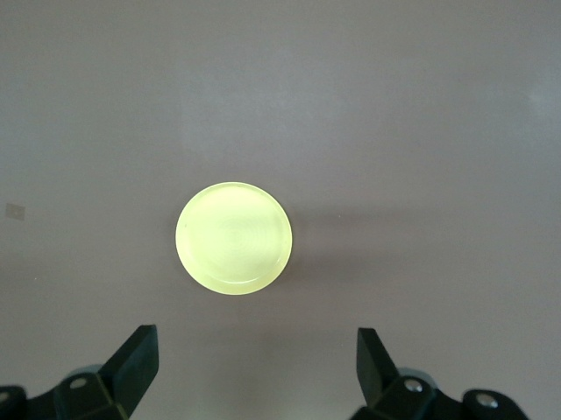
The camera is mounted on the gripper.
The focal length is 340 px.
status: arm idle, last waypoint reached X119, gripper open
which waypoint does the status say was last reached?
X119
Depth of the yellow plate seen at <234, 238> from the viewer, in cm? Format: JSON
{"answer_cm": 55}
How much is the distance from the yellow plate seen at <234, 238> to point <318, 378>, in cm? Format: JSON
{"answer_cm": 29}
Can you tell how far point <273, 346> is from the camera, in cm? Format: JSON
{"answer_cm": 58}
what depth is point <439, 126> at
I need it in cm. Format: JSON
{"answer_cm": 53}
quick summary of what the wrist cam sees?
A single pale yellow-green round dish sits on a plain grey surface, with two black gripper fingers poking in at the bottom corners.
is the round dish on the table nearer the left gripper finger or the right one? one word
Left
